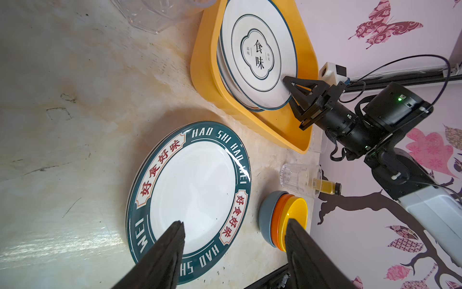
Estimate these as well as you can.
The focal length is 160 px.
[request] How far should the hand move laterally to line up with the plate at column 191, row 184 in cm?
[reply] Left 5.6 centimetres
[request] How much farther forward along the gripper's axis is the plate at column 191, row 184 than the fingertips in cm?
[reply] About 11.4 centimetres
